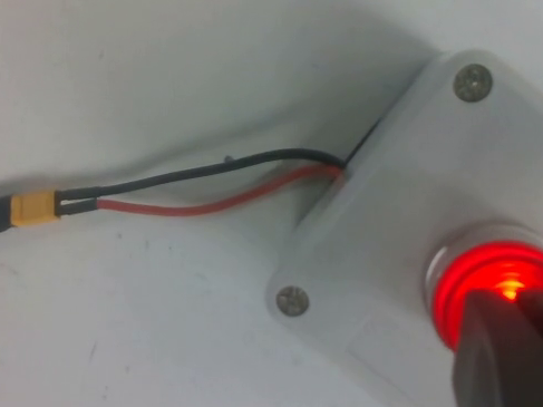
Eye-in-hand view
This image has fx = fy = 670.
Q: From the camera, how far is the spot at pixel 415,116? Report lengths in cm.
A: The depth is 15 cm.
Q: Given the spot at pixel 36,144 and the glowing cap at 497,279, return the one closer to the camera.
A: The glowing cap at 497,279 is closer to the camera.
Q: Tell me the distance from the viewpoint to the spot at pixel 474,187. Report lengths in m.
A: I'd estimate 0.14 m.
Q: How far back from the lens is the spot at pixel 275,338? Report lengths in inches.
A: The depth is 9 in.
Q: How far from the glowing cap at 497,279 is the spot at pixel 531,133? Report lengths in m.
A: I'd say 0.03 m.
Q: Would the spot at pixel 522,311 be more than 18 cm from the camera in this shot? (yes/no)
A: No.
